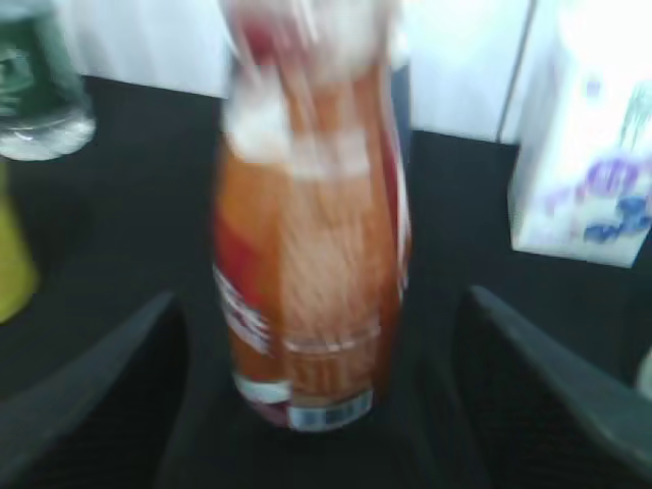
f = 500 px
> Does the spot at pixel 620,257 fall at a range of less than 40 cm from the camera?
Yes
